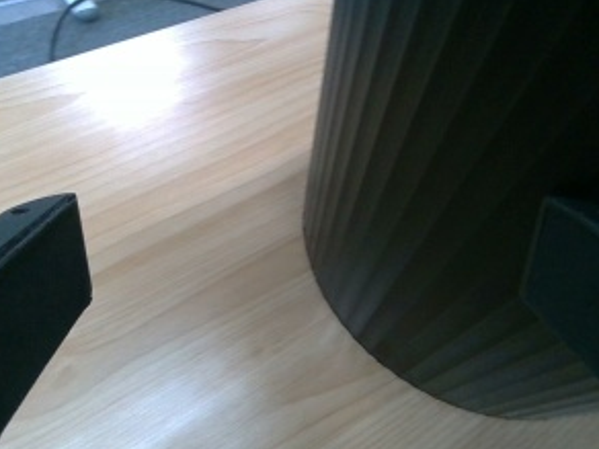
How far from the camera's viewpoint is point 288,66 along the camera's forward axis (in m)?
0.32

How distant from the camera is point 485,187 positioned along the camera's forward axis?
10.2 centimetres

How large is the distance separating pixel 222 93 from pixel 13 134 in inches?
5.11

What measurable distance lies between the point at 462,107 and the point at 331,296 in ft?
0.45

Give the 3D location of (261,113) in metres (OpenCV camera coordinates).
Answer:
(-0.025, -0.073, 0.291)

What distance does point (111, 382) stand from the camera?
0.19m

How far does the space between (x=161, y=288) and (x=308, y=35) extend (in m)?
0.23

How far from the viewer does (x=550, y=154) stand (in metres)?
0.09

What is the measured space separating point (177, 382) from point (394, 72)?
157 mm

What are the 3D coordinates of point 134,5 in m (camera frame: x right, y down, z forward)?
(-0.518, -0.687, 1.359)

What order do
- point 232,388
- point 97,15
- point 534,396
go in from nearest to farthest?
point 534,396
point 232,388
point 97,15

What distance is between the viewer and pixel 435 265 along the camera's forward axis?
5.57 inches

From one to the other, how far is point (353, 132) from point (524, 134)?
0.07 metres

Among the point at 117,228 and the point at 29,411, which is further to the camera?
the point at 117,228

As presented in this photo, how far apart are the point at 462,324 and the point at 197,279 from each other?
0.13 m

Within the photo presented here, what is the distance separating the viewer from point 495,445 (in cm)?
19.8

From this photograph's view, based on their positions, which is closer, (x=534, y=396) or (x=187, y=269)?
(x=534, y=396)

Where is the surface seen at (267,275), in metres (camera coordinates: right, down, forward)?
(-0.017, 0.026, 0.228)

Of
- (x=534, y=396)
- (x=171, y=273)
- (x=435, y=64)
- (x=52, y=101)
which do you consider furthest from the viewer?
(x=52, y=101)

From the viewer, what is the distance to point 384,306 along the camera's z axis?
0.18 metres

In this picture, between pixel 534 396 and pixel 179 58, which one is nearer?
pixel 534 396

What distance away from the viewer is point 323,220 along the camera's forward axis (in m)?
0.20

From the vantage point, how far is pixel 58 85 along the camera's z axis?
28.2 cm
